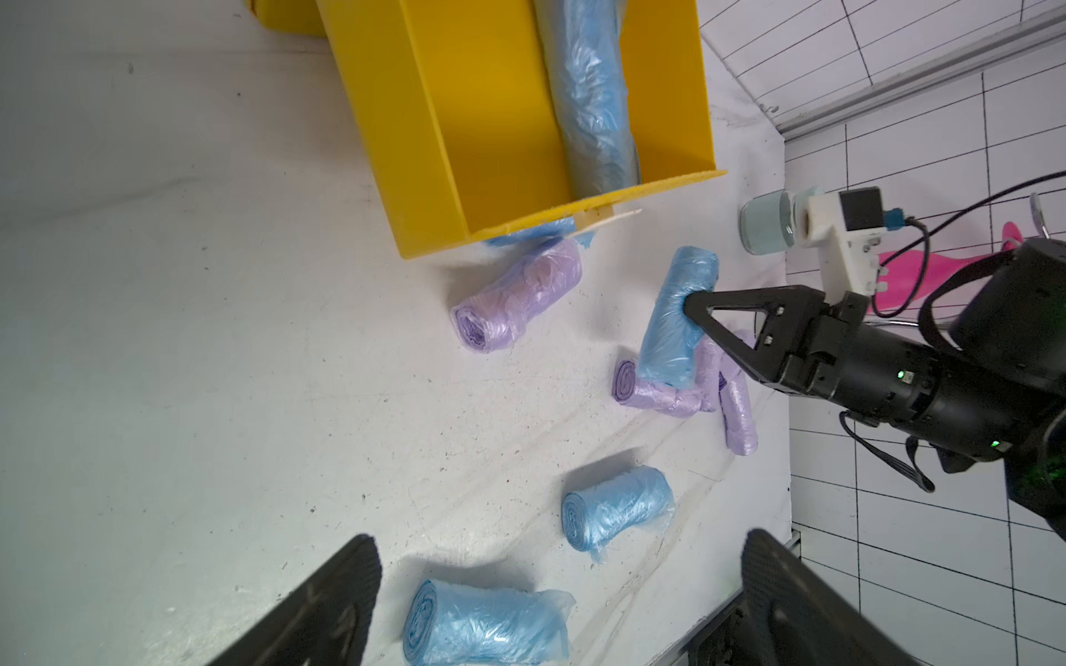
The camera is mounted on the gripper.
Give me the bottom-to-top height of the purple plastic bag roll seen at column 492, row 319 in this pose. 3.7 centimetres
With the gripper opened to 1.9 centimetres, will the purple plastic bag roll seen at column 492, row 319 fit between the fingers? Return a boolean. false
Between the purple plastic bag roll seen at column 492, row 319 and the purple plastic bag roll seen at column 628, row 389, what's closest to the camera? the purple plastic bag roll seen at column 492, row 319
